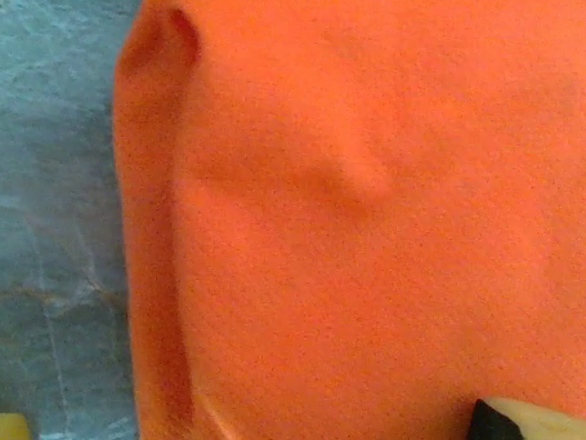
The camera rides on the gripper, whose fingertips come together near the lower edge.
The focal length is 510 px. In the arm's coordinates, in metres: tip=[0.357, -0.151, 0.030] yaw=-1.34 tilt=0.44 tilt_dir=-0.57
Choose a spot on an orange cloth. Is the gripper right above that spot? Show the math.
Orange cloth: pixel (389, 132)
Going straight down, the gripper lands at: (247, 425)
Error right in the picture ≈ 0.028 m
Error up in the picture ≈ 0.052 m
Picture right, in the arm's axes = (cos(yaw), sin(yaw)) = (cos(-1.34), sin(-1.34)) = (0.229, -0.973)
Picture up, in the arm's axes = (-sin(yaw), cos(yaw)) = (0.973, 0.229)
Move = error right × picture right + error up × picture up = 0.028 × (0.229, -0.973) + 0.052 × (0.973, 0.229) = (0.057, -0.015) m
New position = tip + move = (0.357, -0.151) + (0.057, -0.015) = (0.414, -0.166) m
Distance to move = √(0.057² + (-0.015)²) = 0.059 m
Lined up (within 0.02 m)? 0.059 ≥ 0.02, so no
